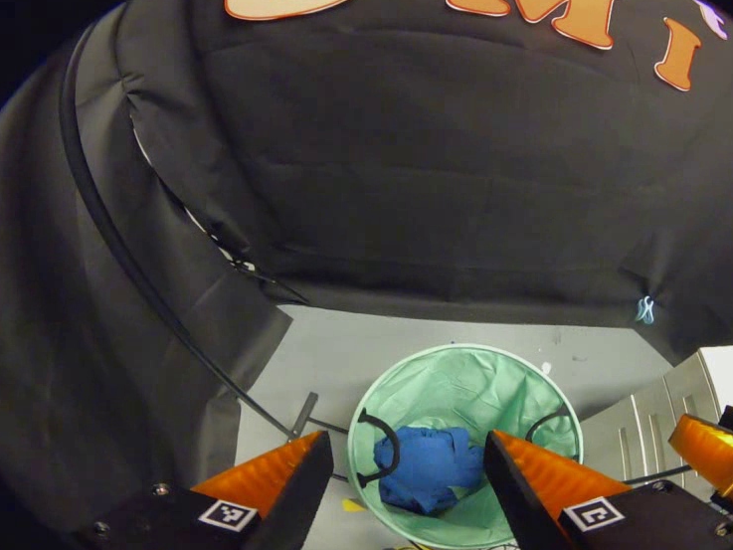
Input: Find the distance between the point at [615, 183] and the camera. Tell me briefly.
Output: Relative to the camera, the point at [615, 183] sits at a depth of 49.3 cm.
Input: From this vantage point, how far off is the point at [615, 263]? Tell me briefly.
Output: The estimated depth of the point at [615, 263] from the camera is 68.6 cm.
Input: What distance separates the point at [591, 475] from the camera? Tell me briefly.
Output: The distance from the camera to the point at [591, 475] is 7.6 cm.
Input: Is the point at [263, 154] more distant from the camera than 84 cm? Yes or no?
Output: No.
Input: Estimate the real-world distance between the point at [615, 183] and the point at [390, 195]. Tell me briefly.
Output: Taking depth into account, the point at [615, 183] and the point at [390, 195] are 48.2 cm apart.
